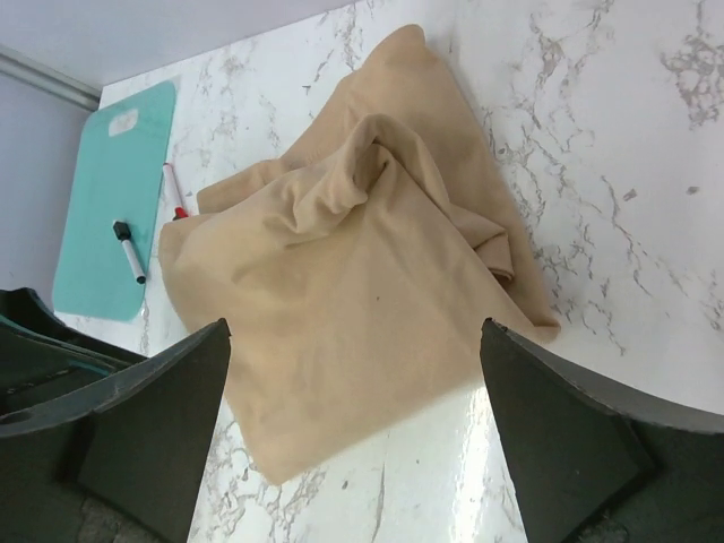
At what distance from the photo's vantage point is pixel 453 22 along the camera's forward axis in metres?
0.32

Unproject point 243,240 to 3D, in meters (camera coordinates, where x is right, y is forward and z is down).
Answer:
(-0.072, 0.276, -0.020)

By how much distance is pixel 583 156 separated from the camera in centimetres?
25.5

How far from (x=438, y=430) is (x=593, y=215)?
159 mm

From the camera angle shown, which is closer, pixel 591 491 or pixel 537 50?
pixel 591 491

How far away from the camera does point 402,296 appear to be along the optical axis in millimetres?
246

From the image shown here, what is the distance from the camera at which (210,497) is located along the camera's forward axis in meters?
0.39

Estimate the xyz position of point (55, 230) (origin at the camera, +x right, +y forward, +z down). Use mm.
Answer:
(-468, 674, -65)

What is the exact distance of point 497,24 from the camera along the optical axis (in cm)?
30.1

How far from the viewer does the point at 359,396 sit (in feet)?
0.88

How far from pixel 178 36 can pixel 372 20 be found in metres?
0.25

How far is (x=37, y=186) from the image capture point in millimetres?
653

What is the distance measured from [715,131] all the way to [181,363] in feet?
0.88

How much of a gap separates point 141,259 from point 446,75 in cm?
40.4

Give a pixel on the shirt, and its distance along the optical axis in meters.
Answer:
[352,294], 0.266 meters

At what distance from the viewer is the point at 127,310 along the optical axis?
0.52 metres

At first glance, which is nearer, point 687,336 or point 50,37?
point 687,336

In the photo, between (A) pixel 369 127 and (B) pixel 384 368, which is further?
(B) pixel 384 368
